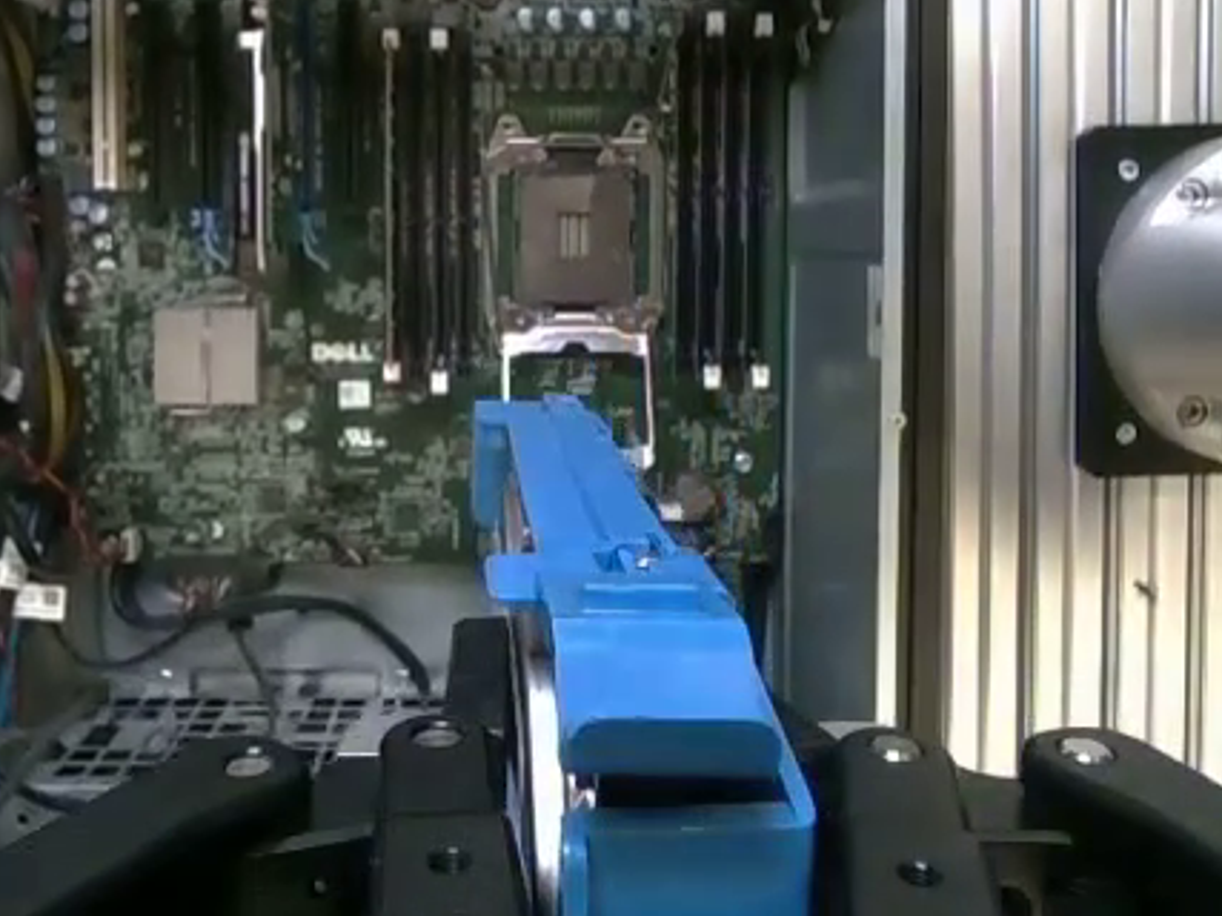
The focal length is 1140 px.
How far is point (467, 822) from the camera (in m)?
0.099
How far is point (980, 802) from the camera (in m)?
0.115
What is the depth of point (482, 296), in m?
0.491
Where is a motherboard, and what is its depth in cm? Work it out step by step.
Location: (419, 158)
Edge pixels: (70, 227), (779, 227)
Span in pixels = 779 - 70 = 709 px
Actual span ~ 30.5 cm
Distance = focal length * actual span / span in pixels = 1140 * 30.5 / 709 = 49.0 cm
